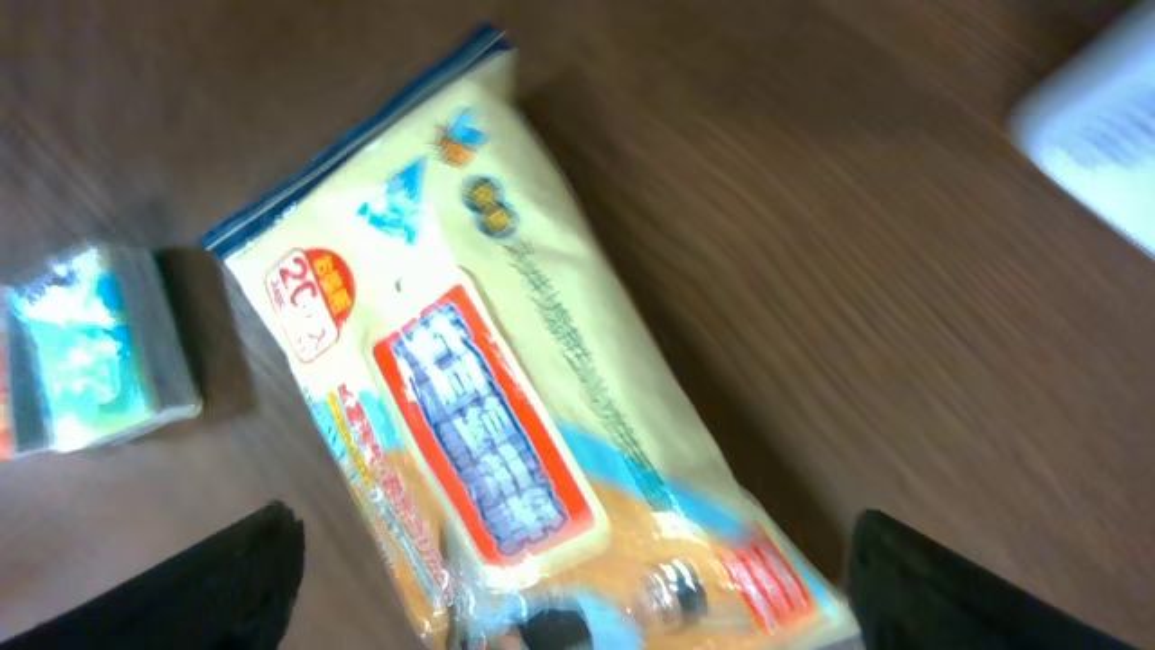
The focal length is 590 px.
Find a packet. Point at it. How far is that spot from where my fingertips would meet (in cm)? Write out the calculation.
Where the fingertips would meet: at (571, 538), depth ≈ 9.5 cm
Packet: at (571, 529), depth ≈ 17.7 cm
Forward = object depth - fingertip depth = 17.7 - 9.5 = 8.2 cm
Right of the fingertips ≈ 0.0 cm
Down from the fingertips ≈ 2.8 cm
Distance = √(forward² + right² + down²) = √(8.2² + 0.0² + 2.8²) = 8.7 cm
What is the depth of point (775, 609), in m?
0.169
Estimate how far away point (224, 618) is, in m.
0.076
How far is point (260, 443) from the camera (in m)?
0.241
